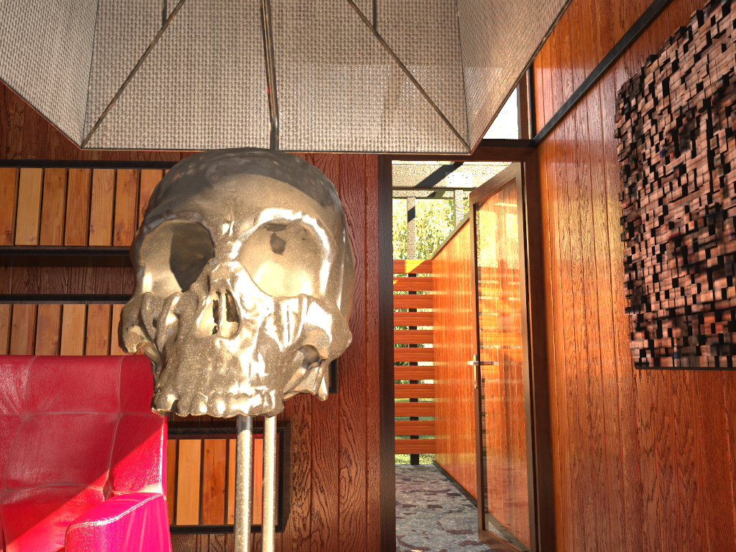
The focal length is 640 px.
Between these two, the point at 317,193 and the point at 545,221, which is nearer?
the point at 317,193

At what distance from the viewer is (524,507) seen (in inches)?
115

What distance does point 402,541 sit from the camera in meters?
3.37

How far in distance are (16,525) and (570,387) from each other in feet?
6.40

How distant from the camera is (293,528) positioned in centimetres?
269

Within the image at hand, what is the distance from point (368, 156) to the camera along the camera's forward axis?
9.63 ft

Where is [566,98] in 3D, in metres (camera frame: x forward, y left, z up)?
(2.60, -0.81, 0.72)

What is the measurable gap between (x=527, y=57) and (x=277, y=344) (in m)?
0.22

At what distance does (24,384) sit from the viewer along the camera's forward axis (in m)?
1.68

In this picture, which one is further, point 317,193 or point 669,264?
point 669,264

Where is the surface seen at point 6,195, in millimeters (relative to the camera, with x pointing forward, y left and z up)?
(2505, 1422, 318)

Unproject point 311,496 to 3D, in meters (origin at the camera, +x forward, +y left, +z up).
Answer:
(2.71, 0.24, -0.94)

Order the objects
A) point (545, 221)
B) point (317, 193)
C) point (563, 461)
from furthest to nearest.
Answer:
point (545, 221), point (563, 461), point (317, 193)

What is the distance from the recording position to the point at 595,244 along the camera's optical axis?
231 cm

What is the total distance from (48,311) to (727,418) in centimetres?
230

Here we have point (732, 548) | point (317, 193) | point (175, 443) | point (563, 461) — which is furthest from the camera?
point (563, 461)

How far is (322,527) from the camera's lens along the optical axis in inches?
106

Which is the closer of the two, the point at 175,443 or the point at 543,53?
the point at 175,443

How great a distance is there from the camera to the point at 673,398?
1.78 meters

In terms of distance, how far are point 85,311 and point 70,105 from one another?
219 cm

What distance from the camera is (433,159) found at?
2.94 meters

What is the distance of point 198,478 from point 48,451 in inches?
32.3

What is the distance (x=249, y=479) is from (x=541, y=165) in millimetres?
2769
